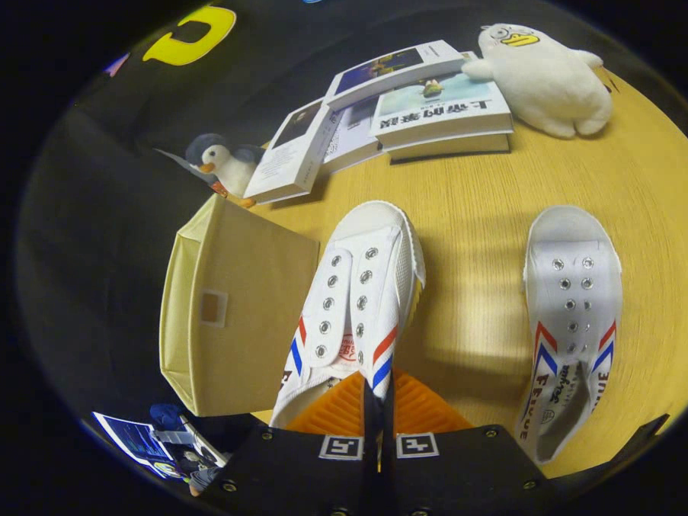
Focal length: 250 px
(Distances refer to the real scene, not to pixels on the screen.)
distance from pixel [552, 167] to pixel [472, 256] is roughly 0.16 m
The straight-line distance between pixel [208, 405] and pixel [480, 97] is 0.49 m.
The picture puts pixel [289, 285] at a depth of 0.32 m.
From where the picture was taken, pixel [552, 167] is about 0.19 m away.
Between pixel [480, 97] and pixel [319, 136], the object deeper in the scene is pixel [319, 136].
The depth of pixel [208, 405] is 0.19 m.
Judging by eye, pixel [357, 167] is 0.39 m from the camera.
